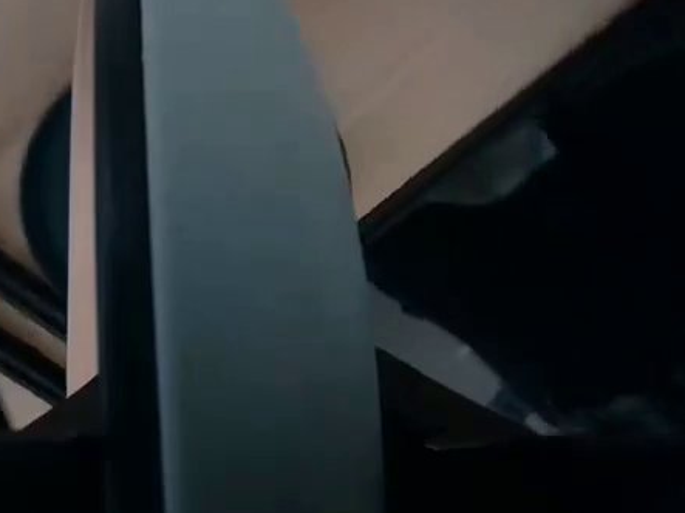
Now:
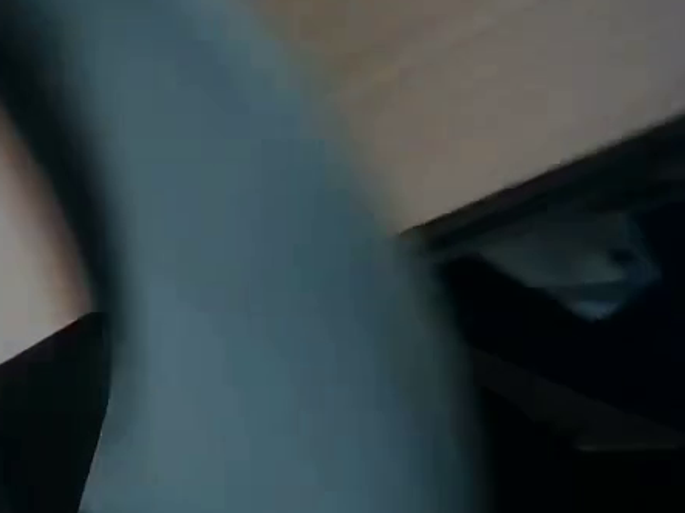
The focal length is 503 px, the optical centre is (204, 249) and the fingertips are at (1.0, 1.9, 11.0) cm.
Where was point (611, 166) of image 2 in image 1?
[533, 100]
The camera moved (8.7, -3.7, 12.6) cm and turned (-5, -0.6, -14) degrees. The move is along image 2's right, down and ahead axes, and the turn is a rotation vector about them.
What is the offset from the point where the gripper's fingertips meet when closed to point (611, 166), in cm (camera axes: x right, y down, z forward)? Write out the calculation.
Match in image 1: (533, 100)
Lens distortion: small, but there's too little parallax to triangulate reliably
Depth: about 17.1 cm
Right of the camera: about 14.1 cm
Down from the camera: about -2.9 cm
Offset = (right, down, depth) - fingertips = (14.1, -2.9, 17.1) - (1.0, 1.9, 11.0) = (13.1, -4.8, 6.1) cm
Is that point where the fingertips would close? no
